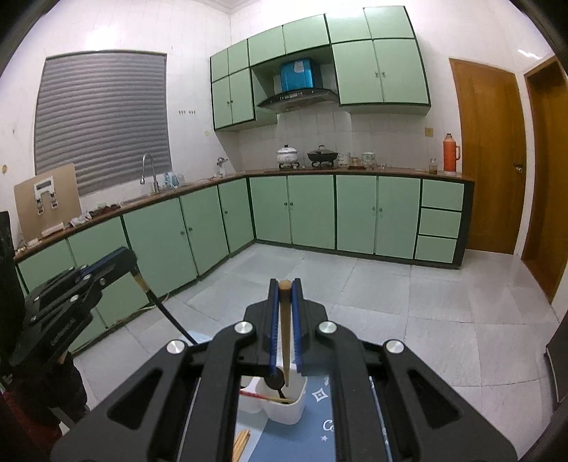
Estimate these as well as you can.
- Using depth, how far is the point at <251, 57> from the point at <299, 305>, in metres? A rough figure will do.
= 2.6
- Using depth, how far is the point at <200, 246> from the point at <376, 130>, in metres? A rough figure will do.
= 2.0
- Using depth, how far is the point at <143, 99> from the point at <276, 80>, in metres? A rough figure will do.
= 1.6
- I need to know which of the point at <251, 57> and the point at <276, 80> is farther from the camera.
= point at <276, 80>
